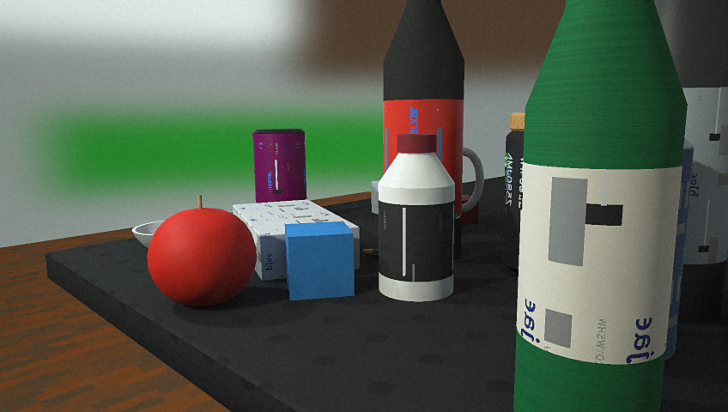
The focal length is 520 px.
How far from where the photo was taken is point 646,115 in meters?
0.184

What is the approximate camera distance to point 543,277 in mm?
209

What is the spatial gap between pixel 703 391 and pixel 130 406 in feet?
6.200

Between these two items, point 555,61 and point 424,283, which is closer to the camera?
point 555,61

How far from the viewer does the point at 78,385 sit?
75.31 inches

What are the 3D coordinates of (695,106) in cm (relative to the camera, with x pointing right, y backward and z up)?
(20.1, -31.5, 6.1)

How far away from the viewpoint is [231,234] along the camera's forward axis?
0.362 meters

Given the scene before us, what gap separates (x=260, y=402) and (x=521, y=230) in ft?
0.519

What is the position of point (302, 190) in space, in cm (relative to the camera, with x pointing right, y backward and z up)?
(-7.8, -66.4, 1.9)

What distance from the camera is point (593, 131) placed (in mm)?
188

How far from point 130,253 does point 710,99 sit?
51.3 cm

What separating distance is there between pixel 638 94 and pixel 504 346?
0.574 feet

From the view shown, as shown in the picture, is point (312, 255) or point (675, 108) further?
point (312, 255)

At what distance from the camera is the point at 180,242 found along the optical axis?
348 millimetres

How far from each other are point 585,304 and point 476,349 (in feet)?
0.383

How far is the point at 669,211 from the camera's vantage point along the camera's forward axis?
194 mm

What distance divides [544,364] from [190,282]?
23.5cm

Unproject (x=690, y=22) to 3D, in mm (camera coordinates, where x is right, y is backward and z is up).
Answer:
(195, -310, 109)

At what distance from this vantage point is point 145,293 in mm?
411

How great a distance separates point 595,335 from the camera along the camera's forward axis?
0.199m

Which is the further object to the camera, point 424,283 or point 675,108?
point 424,283
